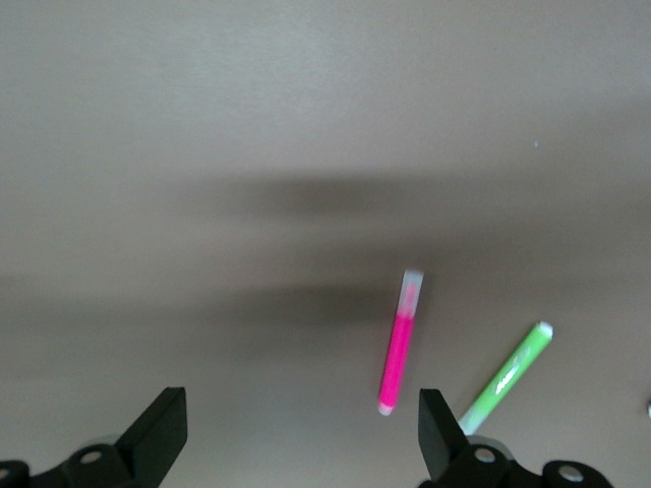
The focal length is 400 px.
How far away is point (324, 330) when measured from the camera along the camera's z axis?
33.4 centimetres

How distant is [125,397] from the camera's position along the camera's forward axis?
1.121 feet

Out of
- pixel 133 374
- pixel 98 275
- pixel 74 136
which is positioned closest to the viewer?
pixel 74 136

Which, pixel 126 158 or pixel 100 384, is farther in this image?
pixel 100 384

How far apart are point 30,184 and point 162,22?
5.89 inches

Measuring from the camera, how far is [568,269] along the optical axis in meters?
0.330

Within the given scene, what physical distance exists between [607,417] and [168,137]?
47.0 cm

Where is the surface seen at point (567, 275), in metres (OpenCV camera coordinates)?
(0.202, 0.023, 0.332)

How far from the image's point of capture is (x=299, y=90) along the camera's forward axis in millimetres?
274

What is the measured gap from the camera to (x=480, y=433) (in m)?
0.379

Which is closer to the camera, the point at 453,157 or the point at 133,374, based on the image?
the point at 453,157

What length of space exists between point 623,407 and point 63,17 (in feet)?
1.846

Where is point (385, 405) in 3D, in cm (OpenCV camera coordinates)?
(5.0, 14.0, 35.1)

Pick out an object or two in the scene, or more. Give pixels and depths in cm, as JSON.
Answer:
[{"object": "lime-green marker", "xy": [506, 375], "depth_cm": 34.9}, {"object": "pink marker", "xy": [398, 345], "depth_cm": 33.0}]

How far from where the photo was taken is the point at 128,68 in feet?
0.861

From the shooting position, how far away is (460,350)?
349 mm

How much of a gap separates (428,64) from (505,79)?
5.7 cm

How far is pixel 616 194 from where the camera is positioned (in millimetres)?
312
